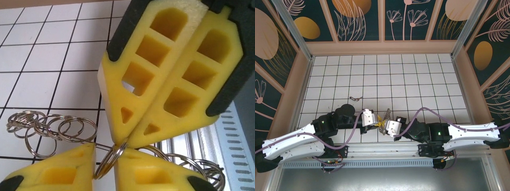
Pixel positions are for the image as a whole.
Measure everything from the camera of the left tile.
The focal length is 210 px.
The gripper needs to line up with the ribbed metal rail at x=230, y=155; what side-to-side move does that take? right: 189 mm
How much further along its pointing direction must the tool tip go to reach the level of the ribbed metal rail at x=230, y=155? approx. 158 mm
